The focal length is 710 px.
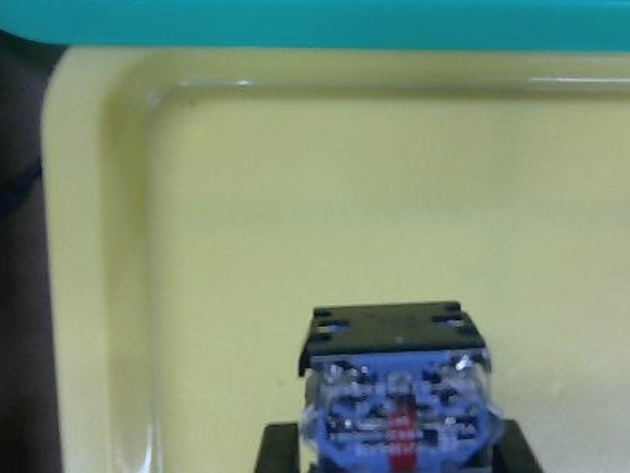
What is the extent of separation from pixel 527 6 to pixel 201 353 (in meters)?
0.147

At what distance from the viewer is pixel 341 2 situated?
0.605ft

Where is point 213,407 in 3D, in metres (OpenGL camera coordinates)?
(-0.034, -0.057, -0.244)

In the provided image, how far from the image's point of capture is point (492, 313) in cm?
24.4

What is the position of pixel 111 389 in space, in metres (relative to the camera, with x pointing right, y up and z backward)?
(-0.058, -0.044, -0.210)

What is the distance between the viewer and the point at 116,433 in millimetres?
214

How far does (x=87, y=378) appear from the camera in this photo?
0.680ft

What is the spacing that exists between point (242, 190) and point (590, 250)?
0.121 metres

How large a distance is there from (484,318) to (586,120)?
0.245 feet

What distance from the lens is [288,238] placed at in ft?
0.758

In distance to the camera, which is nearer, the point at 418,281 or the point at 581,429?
the point at 418,281

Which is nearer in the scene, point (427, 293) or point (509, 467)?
point (509, 467)

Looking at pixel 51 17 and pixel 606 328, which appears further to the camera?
pixel 606 328

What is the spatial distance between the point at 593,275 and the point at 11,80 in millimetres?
198

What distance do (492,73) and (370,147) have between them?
44 mm

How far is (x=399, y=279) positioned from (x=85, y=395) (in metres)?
0.103

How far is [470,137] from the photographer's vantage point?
0.228 m

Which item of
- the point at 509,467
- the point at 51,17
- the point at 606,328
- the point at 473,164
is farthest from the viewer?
the point at 606,328

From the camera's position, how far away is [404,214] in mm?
232

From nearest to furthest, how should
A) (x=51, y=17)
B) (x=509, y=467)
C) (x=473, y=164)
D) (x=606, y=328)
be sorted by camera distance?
(x=509, y=467) < (x=51, y=17) < (x=473, y=164) < (x=606, y=328)

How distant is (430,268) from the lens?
238 millimetres

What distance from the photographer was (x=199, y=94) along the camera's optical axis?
0.707 ft

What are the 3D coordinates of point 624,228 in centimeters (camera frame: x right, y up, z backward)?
(10.7, 0.3, -24.1)
